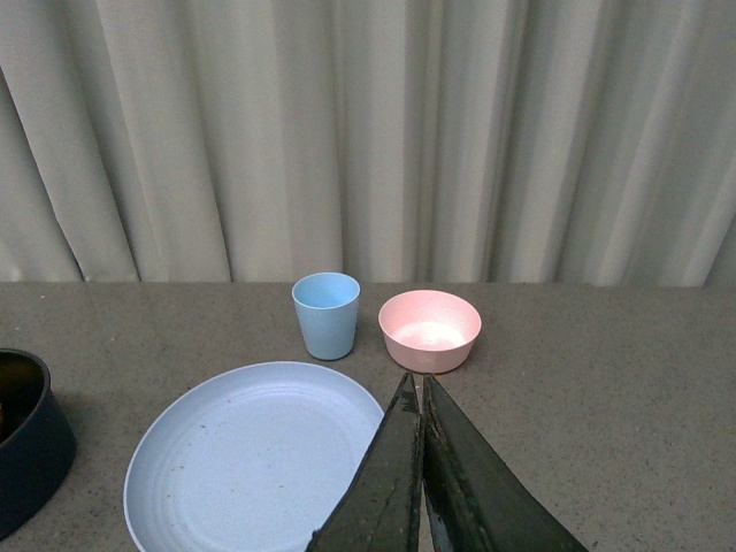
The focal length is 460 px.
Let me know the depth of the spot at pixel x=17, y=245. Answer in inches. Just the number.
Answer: 26
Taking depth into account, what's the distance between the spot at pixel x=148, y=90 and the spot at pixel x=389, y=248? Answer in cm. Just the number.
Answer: 37
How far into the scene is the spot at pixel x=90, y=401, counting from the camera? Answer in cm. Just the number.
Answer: 48
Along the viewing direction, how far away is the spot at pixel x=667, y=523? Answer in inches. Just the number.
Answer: 14
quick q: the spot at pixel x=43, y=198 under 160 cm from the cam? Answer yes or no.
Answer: yes
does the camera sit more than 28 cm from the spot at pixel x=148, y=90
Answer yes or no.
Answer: yes
